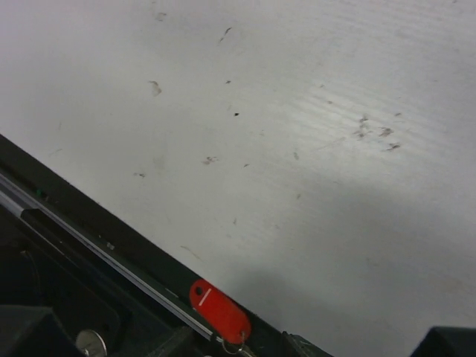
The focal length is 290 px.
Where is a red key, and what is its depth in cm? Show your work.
Position in the image: (219, 310)
Edge pixels: (192, 284), (246, 339)
Size in pixels = √((246 − 192)² + (339 − 284)²) = 77 px
Actual size ≈ 4.1 cm
Depth = focal length × actual size ÷ size in pixels = 290 × 4.1 ÷ 77 = 15.4 cm
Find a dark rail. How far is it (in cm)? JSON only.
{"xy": [111, 260], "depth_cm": 19.3}
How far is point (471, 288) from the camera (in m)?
0.118
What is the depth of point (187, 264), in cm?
17.4
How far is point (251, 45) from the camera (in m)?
0.151
